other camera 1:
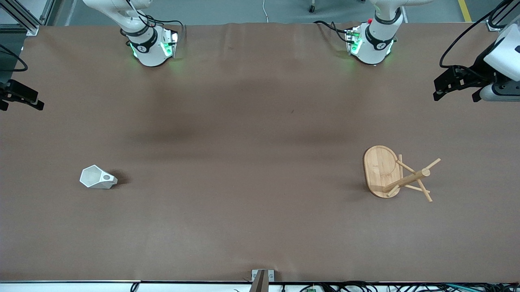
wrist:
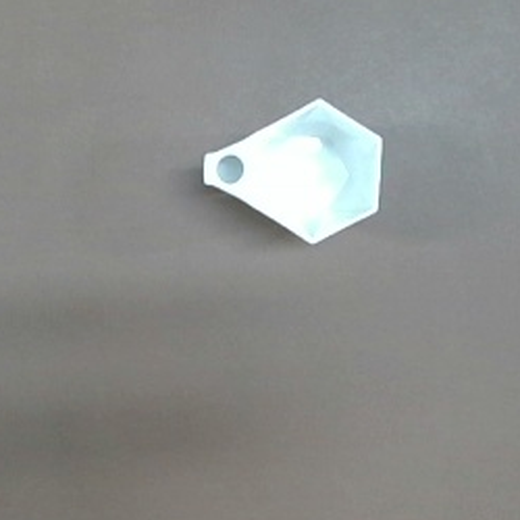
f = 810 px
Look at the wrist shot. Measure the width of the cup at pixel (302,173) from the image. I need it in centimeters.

10.3

